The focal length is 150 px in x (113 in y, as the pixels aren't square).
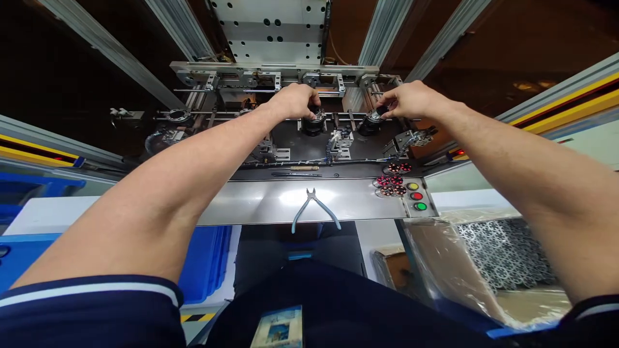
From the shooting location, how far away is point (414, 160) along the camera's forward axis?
48.4 cm

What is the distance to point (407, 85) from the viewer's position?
310 millimetres

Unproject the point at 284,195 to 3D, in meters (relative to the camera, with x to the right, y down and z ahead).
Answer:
(-0.124, 0.122, 0.673)

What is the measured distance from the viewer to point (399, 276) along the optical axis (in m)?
0.855

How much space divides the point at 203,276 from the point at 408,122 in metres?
1.271

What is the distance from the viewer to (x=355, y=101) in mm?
1020

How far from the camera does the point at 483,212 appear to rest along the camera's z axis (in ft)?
1.455

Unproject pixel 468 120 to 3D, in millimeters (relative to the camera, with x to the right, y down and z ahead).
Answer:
(249, -115, 240)

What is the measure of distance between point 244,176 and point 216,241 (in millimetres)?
734

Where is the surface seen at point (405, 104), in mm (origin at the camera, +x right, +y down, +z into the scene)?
(195, -196, 315)

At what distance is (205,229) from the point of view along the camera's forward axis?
0.784 m

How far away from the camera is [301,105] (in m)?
0.299

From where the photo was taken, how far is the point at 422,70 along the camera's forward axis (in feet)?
1.705

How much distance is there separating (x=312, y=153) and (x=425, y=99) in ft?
0.995

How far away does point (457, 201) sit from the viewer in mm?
845

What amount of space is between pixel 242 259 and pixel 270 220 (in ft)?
0.663
